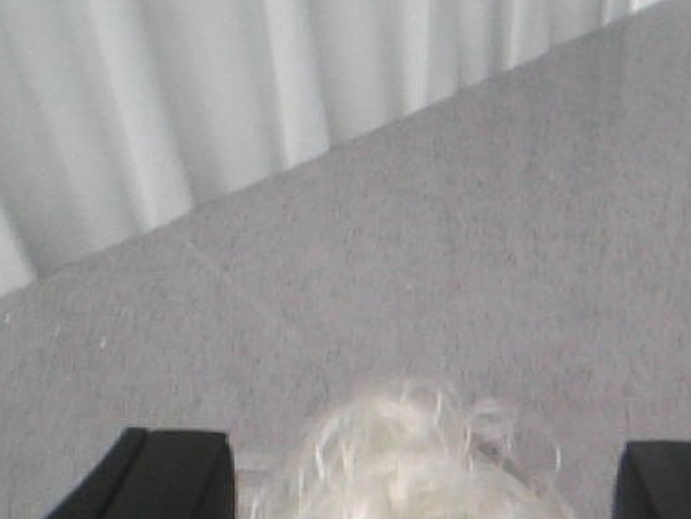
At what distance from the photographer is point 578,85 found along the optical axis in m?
0.841

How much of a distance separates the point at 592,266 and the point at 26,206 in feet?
1.334

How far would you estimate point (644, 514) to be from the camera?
9.8cm

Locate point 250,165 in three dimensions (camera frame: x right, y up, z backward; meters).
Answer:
(-0.079, 0.078, -0.766)

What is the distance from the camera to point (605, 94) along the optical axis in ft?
2.691

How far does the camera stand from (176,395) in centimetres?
56.9

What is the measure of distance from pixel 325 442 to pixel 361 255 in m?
0.298

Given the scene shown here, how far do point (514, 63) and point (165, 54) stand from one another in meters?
0.368

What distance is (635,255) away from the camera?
24.77 inches

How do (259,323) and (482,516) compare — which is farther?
(259,323)

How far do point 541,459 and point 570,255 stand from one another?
7.50 inches

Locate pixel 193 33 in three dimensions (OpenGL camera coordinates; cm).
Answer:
(-11.2, 16.7, -69.0)

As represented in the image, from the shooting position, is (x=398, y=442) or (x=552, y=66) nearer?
(x=398, y=442)

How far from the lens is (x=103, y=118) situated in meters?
0.676

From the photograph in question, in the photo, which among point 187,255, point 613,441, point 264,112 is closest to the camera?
point 613,441

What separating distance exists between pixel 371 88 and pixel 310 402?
355mm

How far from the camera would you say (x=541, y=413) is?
521mm

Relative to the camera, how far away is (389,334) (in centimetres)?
59.1

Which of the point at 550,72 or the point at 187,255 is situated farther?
the point at 550,72

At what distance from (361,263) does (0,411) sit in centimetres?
25.3

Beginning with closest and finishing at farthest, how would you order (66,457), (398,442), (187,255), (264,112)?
(398,442)
(66,457)
(187,255)
(264,112)

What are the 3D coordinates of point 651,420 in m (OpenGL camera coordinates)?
(0.178, -0.094, -0.508)

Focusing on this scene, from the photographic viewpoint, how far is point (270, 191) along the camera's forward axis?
74.6 centimetres
